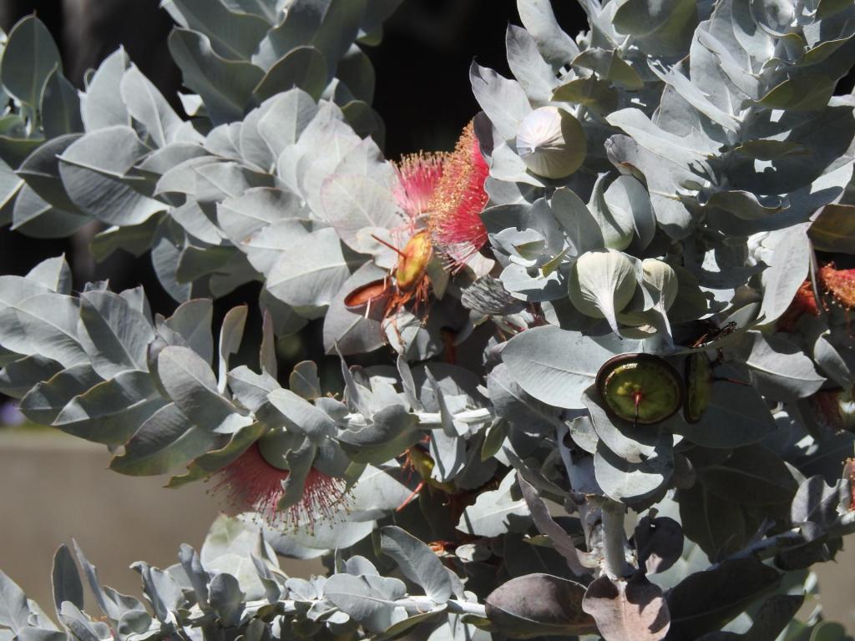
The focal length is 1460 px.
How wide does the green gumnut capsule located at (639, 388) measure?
approx. 3.8 centimeters

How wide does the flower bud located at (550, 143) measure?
approx. 3.0 centimeters

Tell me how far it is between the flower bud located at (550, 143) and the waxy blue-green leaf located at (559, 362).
approx. 9.7 centimeters

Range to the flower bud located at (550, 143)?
approx. 64.1 centimeters

